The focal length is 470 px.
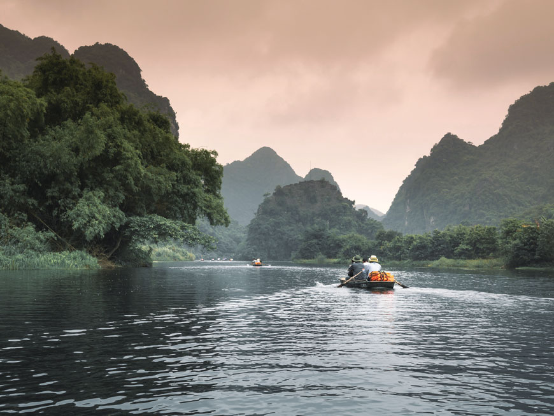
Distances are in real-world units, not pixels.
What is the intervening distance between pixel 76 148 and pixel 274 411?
36635mm

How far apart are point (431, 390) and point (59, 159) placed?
3542 centimetres

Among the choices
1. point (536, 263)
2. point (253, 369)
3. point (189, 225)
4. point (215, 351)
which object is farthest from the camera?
point (536, 263)

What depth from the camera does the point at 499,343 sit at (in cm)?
1032

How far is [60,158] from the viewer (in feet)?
118

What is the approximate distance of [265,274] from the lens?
147 feet

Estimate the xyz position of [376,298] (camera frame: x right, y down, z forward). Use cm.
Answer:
(442, 403, 2083)

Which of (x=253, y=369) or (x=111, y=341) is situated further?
(x=111, y=341)

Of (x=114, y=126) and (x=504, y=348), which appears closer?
(x=504, y=348)

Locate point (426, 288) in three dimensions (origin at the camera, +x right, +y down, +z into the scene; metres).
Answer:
(8.47, 4.53, 26.38)

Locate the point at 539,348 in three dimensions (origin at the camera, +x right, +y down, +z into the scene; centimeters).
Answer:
(548, 293, 973)

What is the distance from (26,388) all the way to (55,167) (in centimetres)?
3333

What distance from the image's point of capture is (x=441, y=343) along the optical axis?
10234 millimetres

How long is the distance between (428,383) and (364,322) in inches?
249

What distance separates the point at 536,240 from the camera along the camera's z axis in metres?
57.2

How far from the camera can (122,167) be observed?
3841 centimetres

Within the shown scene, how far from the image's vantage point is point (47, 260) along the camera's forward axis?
36625 millimetres

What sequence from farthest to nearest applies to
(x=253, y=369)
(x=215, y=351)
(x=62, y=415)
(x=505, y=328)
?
(x=505, y=328) → (x=215, y=351) → (x=253, y=369) → (x=62, y=415)

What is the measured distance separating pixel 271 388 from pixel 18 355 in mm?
4874

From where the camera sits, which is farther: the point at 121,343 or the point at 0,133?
the point at 0,133

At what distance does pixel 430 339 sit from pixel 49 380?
7.94 m

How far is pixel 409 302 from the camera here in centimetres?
1919

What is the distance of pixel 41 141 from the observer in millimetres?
37062
